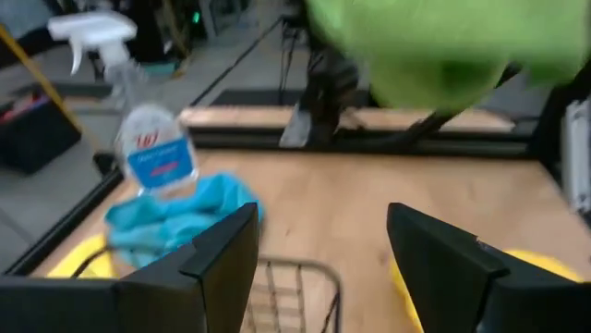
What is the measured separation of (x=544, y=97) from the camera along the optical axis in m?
0.45

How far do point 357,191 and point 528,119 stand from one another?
0.33m

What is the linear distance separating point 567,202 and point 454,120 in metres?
0.23

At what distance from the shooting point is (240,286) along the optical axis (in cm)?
8.1

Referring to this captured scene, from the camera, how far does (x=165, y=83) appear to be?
11.194 ft

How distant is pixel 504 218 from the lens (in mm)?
402

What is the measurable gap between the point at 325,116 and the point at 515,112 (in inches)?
15.60

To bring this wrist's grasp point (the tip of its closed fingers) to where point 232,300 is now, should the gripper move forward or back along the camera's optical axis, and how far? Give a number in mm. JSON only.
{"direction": "back", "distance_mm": 35}

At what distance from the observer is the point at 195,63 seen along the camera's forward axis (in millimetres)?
3848

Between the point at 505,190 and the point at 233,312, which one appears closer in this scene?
the point at 233,312

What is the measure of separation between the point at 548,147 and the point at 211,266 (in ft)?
1.89

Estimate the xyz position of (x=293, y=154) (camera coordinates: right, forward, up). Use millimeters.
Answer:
(-9, 567, 27)

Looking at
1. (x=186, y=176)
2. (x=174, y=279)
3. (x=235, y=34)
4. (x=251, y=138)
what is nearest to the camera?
(x=174, y=279)

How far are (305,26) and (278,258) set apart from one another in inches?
13.69

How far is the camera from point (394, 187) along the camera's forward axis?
472 millimetres

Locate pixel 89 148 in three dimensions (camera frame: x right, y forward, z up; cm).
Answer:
(-170.6, 242.3, 17.1)

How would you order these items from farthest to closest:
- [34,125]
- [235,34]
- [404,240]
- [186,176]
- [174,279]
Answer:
[235,34] → [34,125] → [186,176] → [404,240] → [174,279]

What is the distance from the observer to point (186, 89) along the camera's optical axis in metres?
3.17

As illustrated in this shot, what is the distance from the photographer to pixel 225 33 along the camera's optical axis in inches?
194.75

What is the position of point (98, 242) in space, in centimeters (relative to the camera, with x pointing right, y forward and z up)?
(-29.2, 43.3, -10.7)

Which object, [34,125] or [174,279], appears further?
[34,125]

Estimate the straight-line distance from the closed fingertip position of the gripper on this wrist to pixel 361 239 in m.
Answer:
0.31

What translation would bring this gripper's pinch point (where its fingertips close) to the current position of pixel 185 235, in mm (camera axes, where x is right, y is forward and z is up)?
(-154, 272, -65)

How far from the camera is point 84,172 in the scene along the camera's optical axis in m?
2.15

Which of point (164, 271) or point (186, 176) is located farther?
point (186, 176)

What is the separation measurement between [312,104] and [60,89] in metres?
4.43

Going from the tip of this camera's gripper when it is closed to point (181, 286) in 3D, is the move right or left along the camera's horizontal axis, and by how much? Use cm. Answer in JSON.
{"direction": "left", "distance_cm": 3.1}
